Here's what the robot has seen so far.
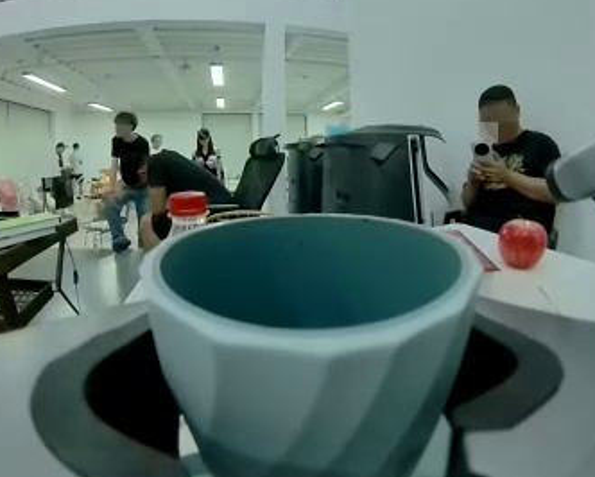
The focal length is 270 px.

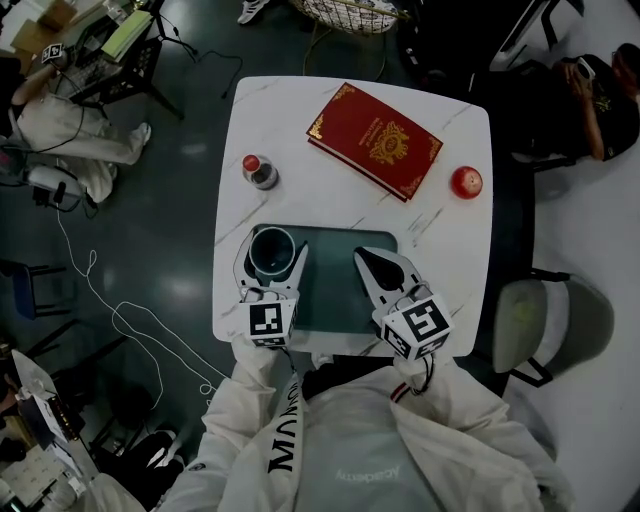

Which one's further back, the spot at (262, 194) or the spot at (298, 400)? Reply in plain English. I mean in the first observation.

Looking at the spot at (262, 194) and the spot at (298, 400), the one further back is the spot at (262, 194).

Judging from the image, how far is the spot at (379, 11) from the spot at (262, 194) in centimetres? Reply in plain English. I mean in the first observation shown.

The Euclidean distance from the spot at (379, 11) to the spot at (262, 194) measures 199 cm.

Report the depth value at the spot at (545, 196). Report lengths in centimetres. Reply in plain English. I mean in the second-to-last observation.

The spot at (545, 196) is at a depth of 84 cm.

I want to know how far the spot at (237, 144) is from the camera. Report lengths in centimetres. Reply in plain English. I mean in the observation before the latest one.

The spot at (237, 144) is at a depth of 562 cm.

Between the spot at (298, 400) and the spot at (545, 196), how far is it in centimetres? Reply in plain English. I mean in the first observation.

distance from the spot at (545, 196) to the spot at (298, 400) is roughly 125 cm

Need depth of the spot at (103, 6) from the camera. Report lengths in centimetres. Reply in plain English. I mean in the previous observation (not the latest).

The distance between the lens and the spot at (103, 6) is 176 cm.

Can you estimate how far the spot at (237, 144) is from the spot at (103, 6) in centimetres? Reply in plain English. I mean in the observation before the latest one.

In the real scene, the spot at (103, 6) and the spot at (237, 144) are separated by 393 cm, point to point.

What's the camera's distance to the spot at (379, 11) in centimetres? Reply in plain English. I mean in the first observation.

The range from the camera to the spot at (379, 11) is 181 cm.

